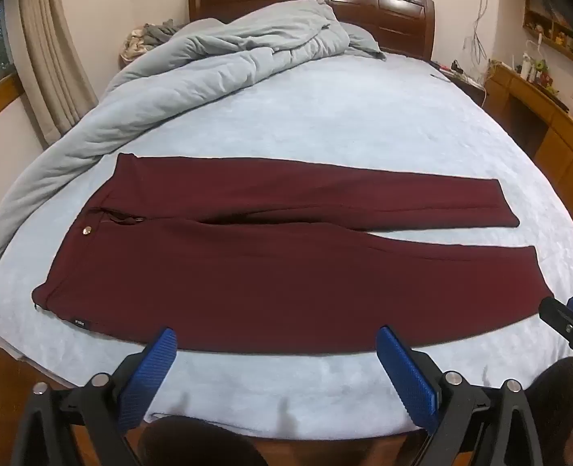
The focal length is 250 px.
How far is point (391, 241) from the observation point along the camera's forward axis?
0.36 metres

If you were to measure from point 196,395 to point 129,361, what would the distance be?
21.0 cm

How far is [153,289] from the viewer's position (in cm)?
29.6

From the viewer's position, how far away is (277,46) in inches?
34.15

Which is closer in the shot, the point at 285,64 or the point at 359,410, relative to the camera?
the point at 359,410

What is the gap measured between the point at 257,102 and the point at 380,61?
1038 millimetres

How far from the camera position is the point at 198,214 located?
0.37 m

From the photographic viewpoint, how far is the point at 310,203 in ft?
1.31

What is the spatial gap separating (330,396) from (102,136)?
732 millimetres

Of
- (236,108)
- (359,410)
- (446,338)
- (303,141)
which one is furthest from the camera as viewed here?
(236,108)

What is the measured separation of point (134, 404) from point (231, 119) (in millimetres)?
691

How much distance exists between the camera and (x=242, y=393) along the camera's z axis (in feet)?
0.77

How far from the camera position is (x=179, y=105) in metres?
0.64

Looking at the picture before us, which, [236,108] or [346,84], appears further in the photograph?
[346,84]

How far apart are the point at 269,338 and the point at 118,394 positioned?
0.23 metres

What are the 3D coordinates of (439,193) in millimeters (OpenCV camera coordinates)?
(312, -87, 439)

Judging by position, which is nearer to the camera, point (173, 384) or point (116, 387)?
point (116, 387)

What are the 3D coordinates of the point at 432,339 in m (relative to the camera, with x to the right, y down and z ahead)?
(0.196, 0.135, 0.268)

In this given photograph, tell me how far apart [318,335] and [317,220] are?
173mm

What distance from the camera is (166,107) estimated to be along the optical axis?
1.994ft

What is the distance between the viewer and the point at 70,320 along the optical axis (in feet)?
0.83

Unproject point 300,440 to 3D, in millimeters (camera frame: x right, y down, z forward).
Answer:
(18, 225, 204)

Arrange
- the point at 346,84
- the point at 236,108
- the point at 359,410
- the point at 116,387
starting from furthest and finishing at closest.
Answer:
the point at 346,84 > the point at 236,108 > the point at 359,410 > the point at 116,387
